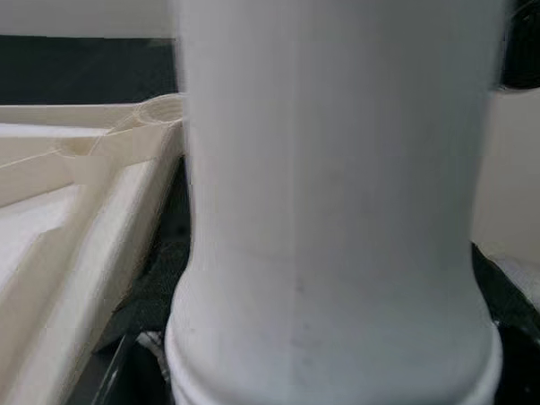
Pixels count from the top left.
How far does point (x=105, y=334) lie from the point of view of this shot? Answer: 6.3cm
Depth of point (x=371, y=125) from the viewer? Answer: 4.7cm
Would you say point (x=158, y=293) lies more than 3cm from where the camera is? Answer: yep
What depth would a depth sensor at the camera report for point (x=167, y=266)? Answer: 7.8cm
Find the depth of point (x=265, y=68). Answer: 4.9cm
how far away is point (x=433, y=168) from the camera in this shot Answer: 5.1cm
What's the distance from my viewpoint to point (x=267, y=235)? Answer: 5.5cm
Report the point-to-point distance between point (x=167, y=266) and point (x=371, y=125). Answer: 5.2cm
